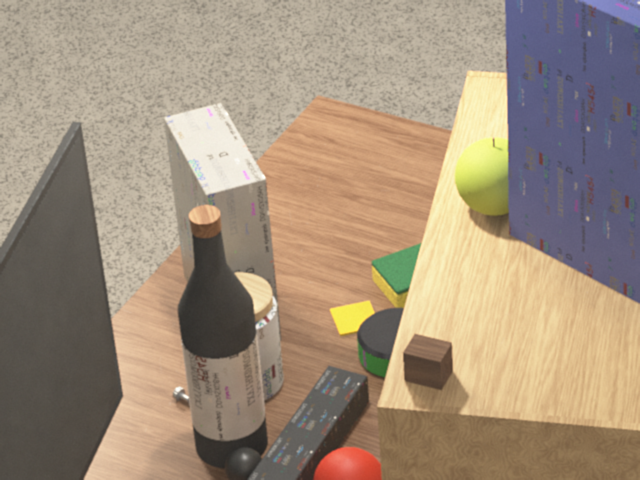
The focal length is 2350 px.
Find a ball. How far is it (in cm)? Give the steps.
Position in the image: (241, 463)
Edge pixels: (229, 456), (252, 472)
Apparent span = sqrt((252 - 229)^2 + (472 - 456)^2) = 28 px
Real span ≈ 2.9 cm
Depth = focal length * real span / apparent span = 2350 * 2.9 / 28 = 243.4 cm
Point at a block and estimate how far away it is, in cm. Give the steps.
Position in the image: (428, 361)
Edge pixels: (422, 385), (433, 338)
Apparent span = sqrt((433 - 422)^2 + (385 - 338)^2) = 48 px
Real span ≈ 4.1 cm
Depth = focal length * real span / apparent span = 2350 * 4.1 / 48 = 200.7 cm
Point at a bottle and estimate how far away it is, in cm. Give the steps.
Position in the image: (220, 349)
Edge pixels: (181, 341), (256, 331)
Apparent span = sqrt((256 - 181)^2 + (341 - 331)^2) = 76 px
Real span ≈ 7.5 cm
Depth = focal length * real span / apparent span = 2350 * 7.5 / 76 = 231.9 cm
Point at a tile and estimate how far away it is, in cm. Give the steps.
Position in the image: (351, 317)
Edge pixels: (335, 322), (369, 315)
Apparent span = sqrt((369 - 335)^2 + (322 - 315)^2) = 35 px
Real span ≈ 3.8 cm
Depth = focal length * real span / apparent span = 2350 * 3.8 / 35 = 255.1 cm
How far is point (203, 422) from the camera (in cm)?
238.9
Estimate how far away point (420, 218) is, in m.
2.728
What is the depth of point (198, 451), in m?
2.431
